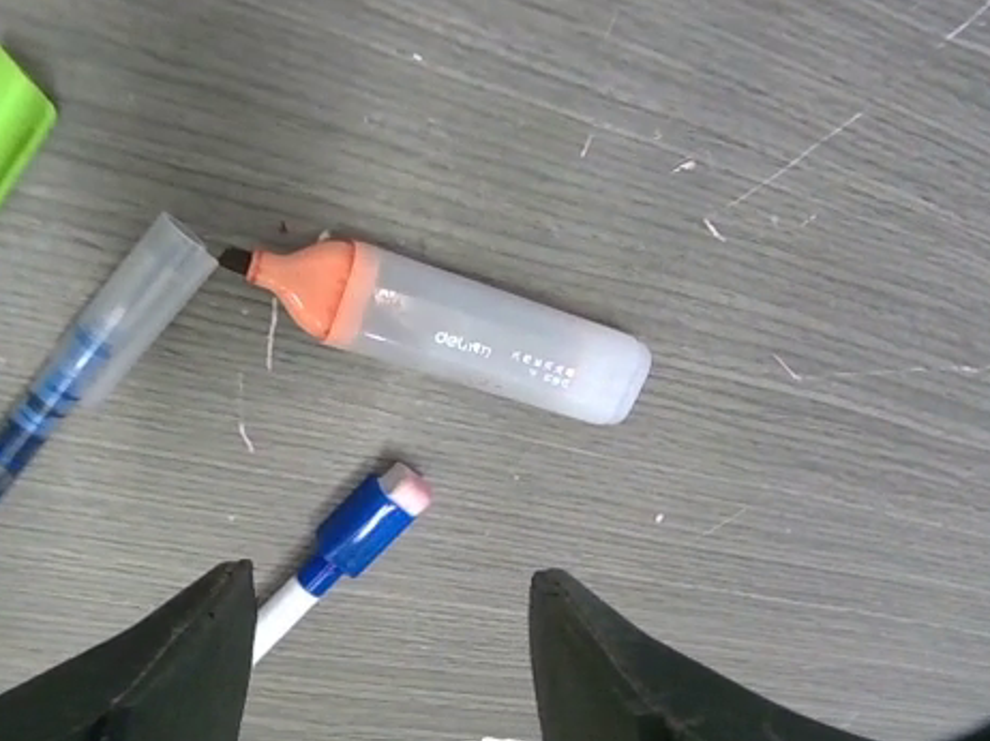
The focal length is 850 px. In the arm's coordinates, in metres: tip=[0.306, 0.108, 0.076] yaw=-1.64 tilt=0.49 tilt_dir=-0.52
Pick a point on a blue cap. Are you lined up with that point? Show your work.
Blue cap: pixel (393, 500)
Spot straight below the gripper: (332, 438)
Gap right in the picture ≈ 0.013 m
Gap up in the picture ≈ -0.013 m
Picture right, in the arm's axes = (cos(yaw), sin(yaw)) = (cos(-1.64), sin(-1.64)) = (-0.069, -0.998)
Picture up, in the arm's axes = (-sin(yaw), cos(yaw)) = (0.998, -0.069)
Move = gap right × picture right + gap up × picture up = 0.013 × (-0.069, -0.998) + (-0.013) × (0.998, -0.069) = (-0.014, -0.012) m
Goal = tip + move = (0.306, 0.108) + (-0.014, -0.012) = (0.292, 0.096) m
Distance to move = √((-0.014)² + (-0.012)²) = 0.018 m
Lined up (within 0.02 m)? 0.018 < 0.02, so yes
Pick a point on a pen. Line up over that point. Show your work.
Pen: pixel (163, 270)
Spot straight below the gripper: (332, 438)
Gap right in the picture ≈ -0.035 m
Gap up in the picture ≈ 0.045 m
Picture right, in the arm's axes = (cos(yaw), sin(yaw)) = (cos(-1.64), sin(-1.64)) = (-0.069, -0.998)
Picture up, in the arm's axes = (-sin(yaw), cos(yaw)) = (0.998, -0.069)
Move = gap right × picture right + gap up × picture up = -0.035 × (-0.069, -0.998) + 0.045 × (0.998, -0.069) = (0.047, 0.032) m
Goal = tip + move = (0.306, 0.108) + (0.047, 0.032) = (0.353, 0.140) m
Distance to move = √(0.047² + 0.032²) = 0.057 m
Lined up already (within 0.02 m)? 0.057 ≥ 0.02, so no
